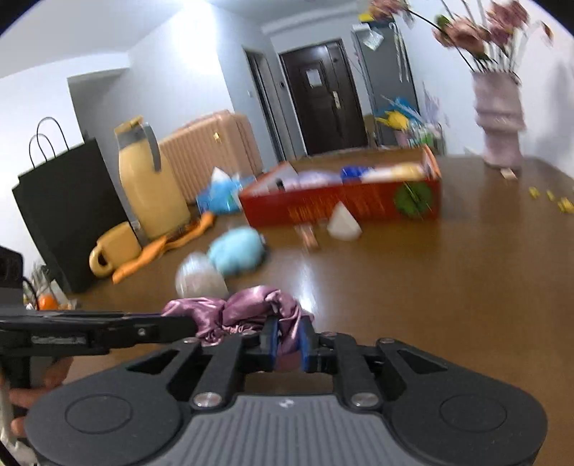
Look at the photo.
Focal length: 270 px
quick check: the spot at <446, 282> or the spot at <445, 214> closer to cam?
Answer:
the spot at <446, 282>
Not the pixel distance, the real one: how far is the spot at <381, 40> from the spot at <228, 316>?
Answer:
3262 millimetres
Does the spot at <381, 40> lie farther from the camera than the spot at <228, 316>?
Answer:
yes
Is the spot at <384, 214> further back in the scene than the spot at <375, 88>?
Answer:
no
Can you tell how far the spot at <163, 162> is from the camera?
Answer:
578 millimetres
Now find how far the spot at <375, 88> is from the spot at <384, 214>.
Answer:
2891 millimetres
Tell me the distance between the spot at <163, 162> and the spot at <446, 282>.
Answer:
637 millimetres
